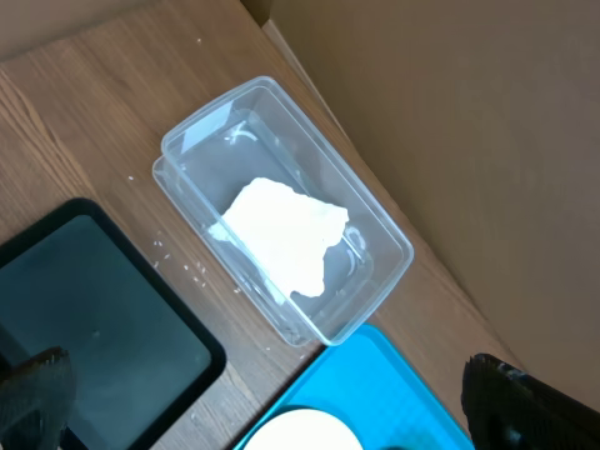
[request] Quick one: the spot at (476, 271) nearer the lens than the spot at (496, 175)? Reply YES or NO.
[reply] NO
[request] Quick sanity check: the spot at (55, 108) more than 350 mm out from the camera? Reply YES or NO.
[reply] YES
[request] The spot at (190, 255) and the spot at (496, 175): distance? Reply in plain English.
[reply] roughly 418 mm
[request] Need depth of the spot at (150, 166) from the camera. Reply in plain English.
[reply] Roughly 540 mm.
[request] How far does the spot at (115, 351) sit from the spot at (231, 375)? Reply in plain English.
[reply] Roughly 146 mm in a straight line.
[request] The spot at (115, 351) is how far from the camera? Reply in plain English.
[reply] Maybe 458 mm.
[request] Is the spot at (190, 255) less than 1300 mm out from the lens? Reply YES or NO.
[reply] YES
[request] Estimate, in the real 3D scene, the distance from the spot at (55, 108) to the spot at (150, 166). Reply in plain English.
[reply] Just about 141 mm.
